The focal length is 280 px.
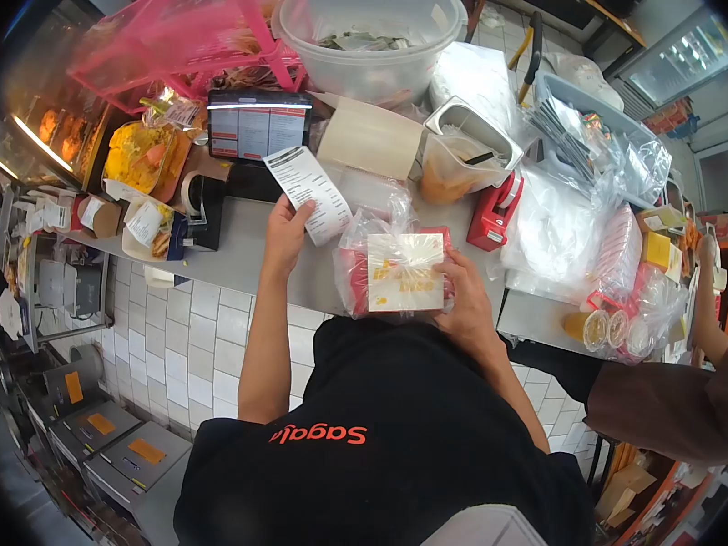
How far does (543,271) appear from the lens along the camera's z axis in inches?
19.56

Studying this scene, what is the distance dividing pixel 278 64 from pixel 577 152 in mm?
631

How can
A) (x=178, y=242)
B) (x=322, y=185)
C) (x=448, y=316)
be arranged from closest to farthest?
(x=448, y=316)
(x=322, y=185)
(x=178, y=242)

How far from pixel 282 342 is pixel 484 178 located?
1.326ft

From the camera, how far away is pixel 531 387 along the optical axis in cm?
137.2

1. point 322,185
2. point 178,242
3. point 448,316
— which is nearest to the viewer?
point 448,316

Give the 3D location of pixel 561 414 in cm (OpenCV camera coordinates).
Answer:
(132.7, 97.0, 136.4)

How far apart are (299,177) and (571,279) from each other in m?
0.609

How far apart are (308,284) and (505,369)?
1.565 ft

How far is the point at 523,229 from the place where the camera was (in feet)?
1.587

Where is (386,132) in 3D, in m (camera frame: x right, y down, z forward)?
(0.046, -0.296, 0.538)

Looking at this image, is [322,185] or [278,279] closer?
[278,279]

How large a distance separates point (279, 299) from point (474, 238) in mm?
382

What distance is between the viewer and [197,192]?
481 mm

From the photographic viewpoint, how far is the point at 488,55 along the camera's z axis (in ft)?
1.650

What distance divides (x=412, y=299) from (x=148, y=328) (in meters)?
1.901

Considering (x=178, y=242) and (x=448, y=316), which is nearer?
(x=448, y=316)

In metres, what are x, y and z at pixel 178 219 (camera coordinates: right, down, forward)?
(-0.406, -0.114, 0.506)

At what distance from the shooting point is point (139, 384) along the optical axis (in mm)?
1488

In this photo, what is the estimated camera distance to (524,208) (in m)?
0.480

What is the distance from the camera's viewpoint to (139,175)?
1.649 ft

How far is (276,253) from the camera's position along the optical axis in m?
0.402
